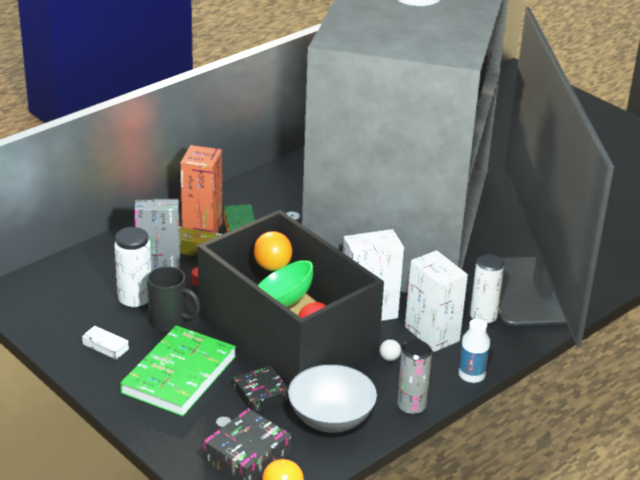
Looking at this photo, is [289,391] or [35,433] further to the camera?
[35,433]

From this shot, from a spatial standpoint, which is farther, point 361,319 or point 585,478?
point 585,478

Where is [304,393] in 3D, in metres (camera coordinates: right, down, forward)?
(-0.028, 0.275, 2.433)

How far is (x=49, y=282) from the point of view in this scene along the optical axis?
2.721 meters

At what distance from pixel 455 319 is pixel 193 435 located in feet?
1.809

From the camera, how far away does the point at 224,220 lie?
2924 millimetres

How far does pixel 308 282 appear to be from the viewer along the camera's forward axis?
2498mm

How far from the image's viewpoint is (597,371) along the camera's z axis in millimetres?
3828

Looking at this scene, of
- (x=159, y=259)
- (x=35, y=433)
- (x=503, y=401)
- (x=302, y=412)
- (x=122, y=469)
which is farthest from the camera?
(x=503, y=401)

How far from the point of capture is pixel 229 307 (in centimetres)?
253.9

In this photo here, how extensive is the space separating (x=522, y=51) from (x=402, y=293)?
549 mm

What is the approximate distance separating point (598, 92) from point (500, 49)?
237.4 centimetres

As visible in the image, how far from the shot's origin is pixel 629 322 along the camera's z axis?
4.020 metres

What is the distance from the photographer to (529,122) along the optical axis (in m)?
2.721

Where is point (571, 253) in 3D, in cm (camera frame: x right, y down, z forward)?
(45.4, 2.4, 245.4)

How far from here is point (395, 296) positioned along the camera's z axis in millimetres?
2631

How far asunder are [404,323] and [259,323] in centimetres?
32.7
